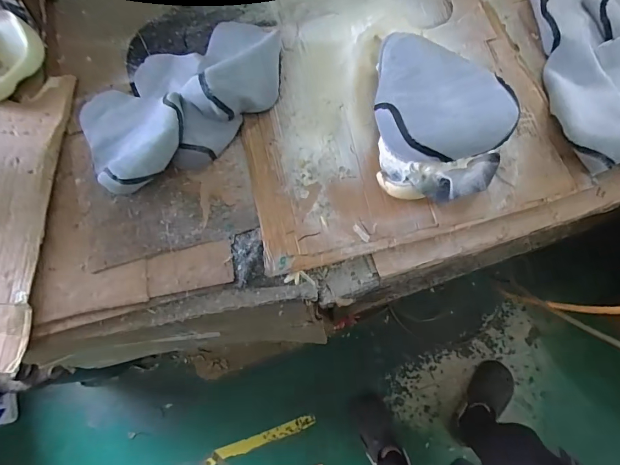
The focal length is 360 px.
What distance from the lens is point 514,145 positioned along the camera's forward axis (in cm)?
68.0

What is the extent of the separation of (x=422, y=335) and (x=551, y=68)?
0.91 metres

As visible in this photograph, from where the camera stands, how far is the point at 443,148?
0.53 metres

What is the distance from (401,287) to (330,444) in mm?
588

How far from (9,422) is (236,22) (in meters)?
1.65

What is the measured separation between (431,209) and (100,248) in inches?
25.04

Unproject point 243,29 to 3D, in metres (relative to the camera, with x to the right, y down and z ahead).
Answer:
(-0.152, -0.460, 0.826)

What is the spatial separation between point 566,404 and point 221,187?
51.97 inches

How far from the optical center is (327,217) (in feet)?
2.24

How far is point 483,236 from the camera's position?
665mm

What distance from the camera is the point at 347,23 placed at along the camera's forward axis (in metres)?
0.81

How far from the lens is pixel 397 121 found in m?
0.56

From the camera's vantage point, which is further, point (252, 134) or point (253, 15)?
point (253, 15)

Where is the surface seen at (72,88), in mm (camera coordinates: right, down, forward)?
(-535, -324, 820)

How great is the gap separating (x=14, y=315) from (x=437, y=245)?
0.79m

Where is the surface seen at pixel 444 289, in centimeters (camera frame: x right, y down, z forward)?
(50.1, 21.4, 135.6)

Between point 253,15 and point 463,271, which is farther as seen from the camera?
point 463,271

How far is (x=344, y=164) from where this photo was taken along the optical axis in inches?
28.00

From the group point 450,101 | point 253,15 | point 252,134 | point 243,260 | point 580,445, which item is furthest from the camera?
point 580,445

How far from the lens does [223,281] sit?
0.69 m

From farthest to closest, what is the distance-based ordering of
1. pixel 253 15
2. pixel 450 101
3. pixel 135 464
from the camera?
pixel 135 464
pixel 253 15
pixel 450 101

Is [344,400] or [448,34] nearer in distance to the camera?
[448,34]

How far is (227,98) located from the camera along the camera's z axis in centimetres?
69.7
